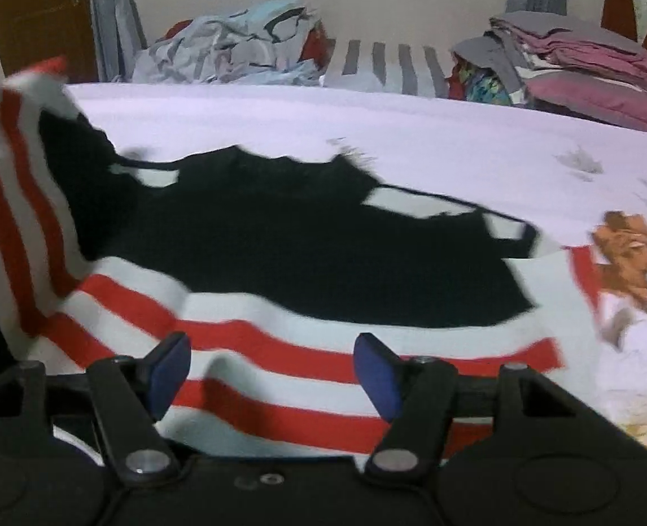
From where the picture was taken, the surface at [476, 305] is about 0.210 m away.
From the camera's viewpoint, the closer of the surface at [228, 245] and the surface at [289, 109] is the surface at [228, 245].
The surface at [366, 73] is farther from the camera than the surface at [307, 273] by 1.012 m.
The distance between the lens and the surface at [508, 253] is 0.248 m.
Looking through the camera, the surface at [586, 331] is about 0.197 m away.
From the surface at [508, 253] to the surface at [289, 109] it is 0.261 m.
